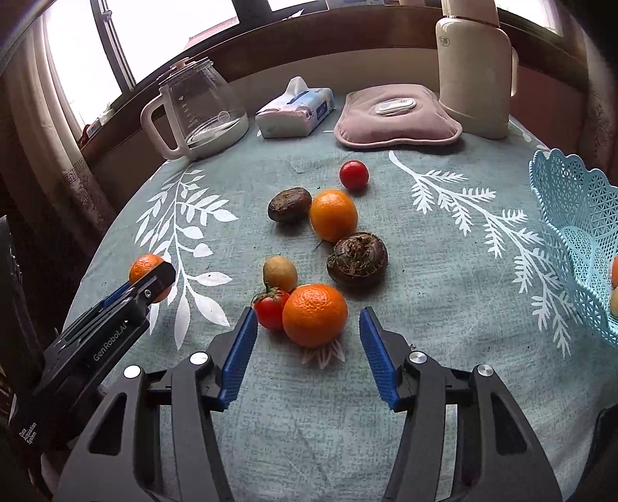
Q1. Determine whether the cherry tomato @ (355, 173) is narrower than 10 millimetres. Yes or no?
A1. no

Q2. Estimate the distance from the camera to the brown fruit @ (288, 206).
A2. 202 millimetres

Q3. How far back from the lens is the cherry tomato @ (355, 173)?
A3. 215 millimetres

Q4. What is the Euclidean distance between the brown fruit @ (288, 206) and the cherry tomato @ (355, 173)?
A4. 72 millimetres

